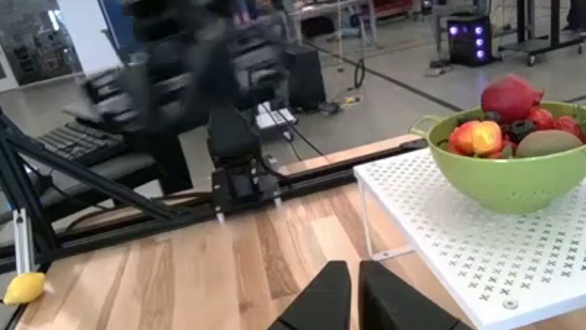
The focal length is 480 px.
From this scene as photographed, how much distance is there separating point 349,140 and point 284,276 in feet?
8.671

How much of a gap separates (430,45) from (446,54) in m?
0.512

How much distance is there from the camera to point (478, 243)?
39.1 cm

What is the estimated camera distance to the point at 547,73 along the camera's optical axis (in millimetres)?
3829

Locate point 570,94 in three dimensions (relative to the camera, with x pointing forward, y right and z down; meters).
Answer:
(3.276, 1.936, -0.494)

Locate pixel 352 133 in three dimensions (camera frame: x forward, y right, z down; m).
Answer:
(3.394, 0.426, -0.217)

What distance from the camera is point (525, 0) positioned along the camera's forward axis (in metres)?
4.388

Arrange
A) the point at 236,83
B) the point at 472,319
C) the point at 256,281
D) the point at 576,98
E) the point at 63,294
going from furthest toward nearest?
the point at 576,98 > the point at 63,294 > the point at 256,281 > the point at 236,83 > the point at 472,319

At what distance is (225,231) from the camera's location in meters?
0.815

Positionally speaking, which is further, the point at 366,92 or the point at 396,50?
the point at 396,50

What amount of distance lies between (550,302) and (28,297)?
0.701 metres

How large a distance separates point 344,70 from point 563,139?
4664 millimetres

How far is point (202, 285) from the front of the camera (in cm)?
67.1

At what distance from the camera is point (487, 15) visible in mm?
4327

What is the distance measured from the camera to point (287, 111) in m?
3.557

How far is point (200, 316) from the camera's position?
0.606 m

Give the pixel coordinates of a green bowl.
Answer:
(518,178)

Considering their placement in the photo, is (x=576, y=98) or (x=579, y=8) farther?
(x=579, y=8)
